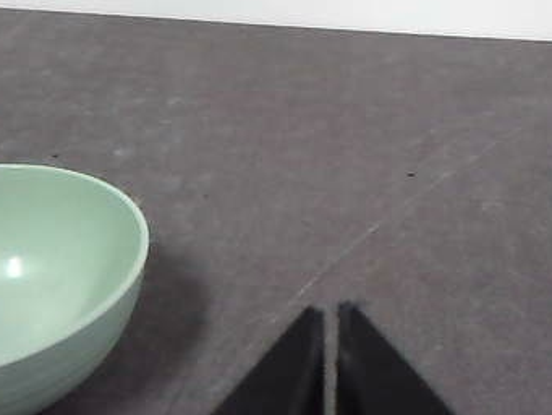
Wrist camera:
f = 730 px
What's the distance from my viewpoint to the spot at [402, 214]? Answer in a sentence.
The range from the camera to the spot at [402, 214] is 42.7 cm.
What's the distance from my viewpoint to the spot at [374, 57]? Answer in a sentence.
The range from the camera to the spot at [374, 57] is 65.3 cm.
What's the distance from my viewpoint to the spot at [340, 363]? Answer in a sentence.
The range from the camera to the spot at [340, 363] is 10.6 cm.
